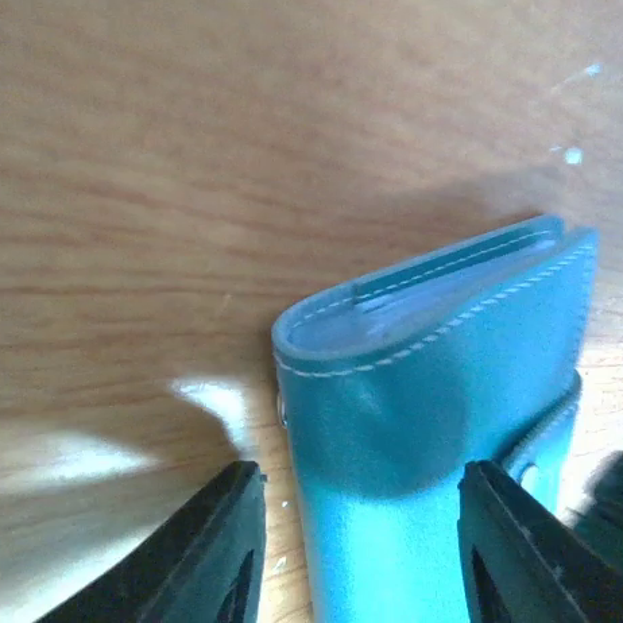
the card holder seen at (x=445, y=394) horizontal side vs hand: right
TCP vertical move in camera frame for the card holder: up
